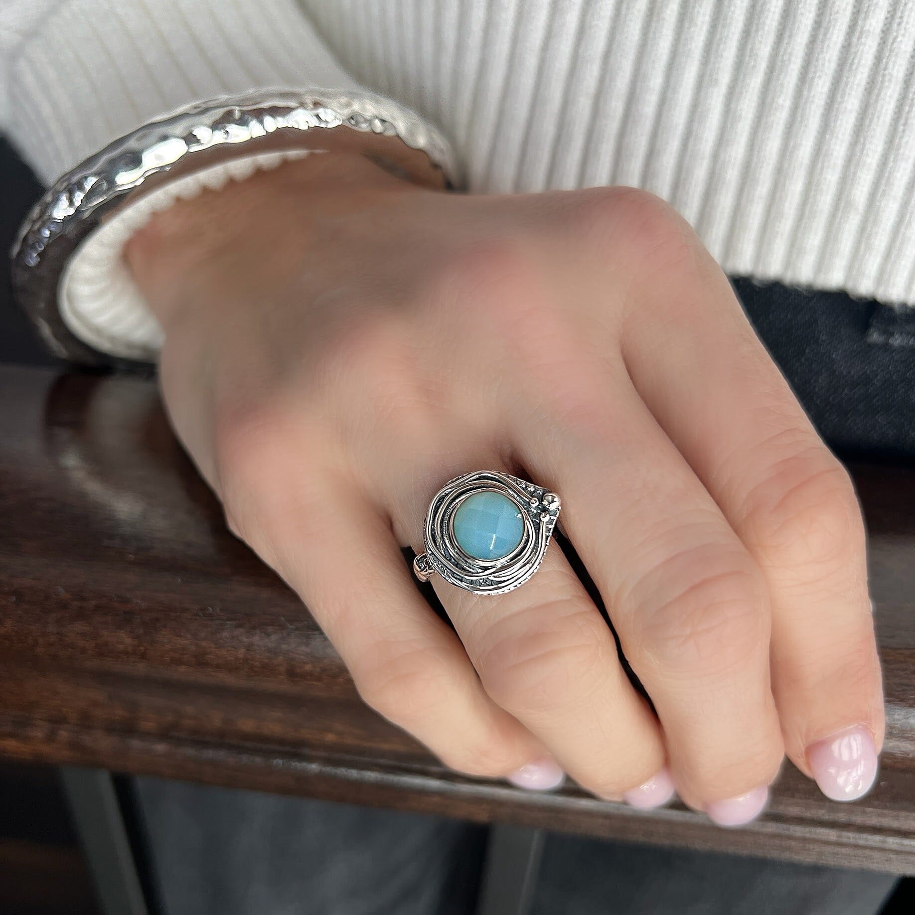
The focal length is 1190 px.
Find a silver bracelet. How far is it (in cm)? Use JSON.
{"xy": [195, 153], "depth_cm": 19.5}
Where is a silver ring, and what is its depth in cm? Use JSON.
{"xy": [486, 533], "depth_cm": 16.7}
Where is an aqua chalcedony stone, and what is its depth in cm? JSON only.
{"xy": [488, 525], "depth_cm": 16.8}
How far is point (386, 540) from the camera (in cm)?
17.7
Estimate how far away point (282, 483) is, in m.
0.179
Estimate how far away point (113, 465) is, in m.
0.209
